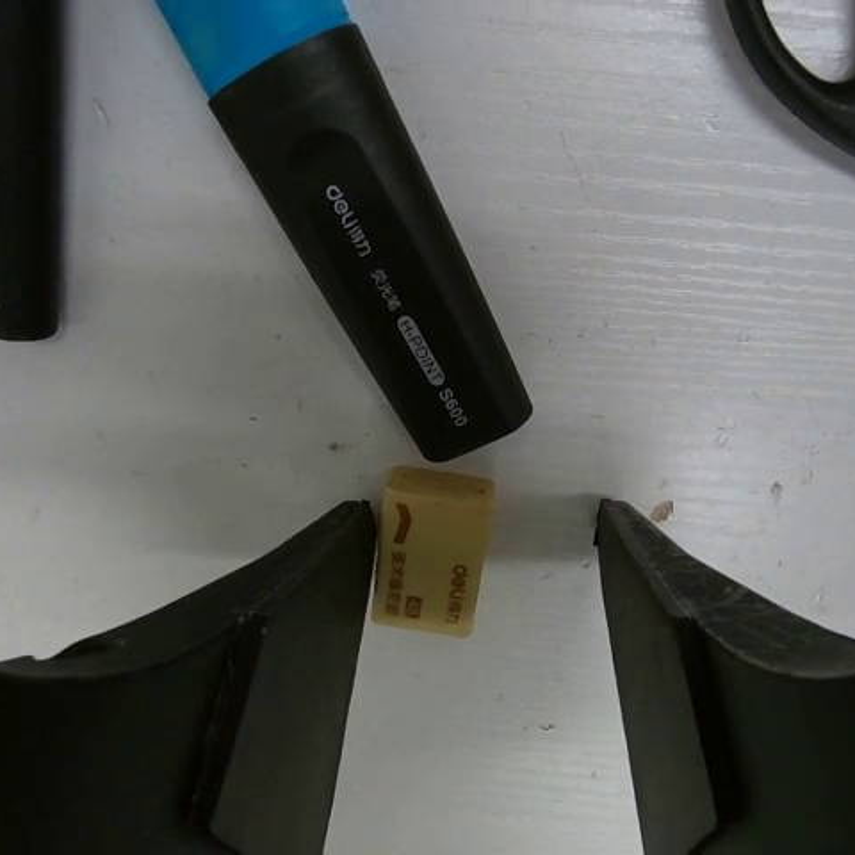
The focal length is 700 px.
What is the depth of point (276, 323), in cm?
13.5
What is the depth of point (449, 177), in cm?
12.4
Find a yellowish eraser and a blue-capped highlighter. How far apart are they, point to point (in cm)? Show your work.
Yellowish eraser: pixel (437, 517), depth ≈ 13.8 cm
Blue-capped highlighter: pixel (285, 70), depth ≈ 10.5 cm
Offset in the image plane ≈ 7.4 cm
Depth offset = 13.8 - 10.5 = 3.3 cm
Straight-line distance = √(offset in the image plane² + depth offset²) = √(7.4² + 3.3²) = 8.1 cm
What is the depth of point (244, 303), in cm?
13.3
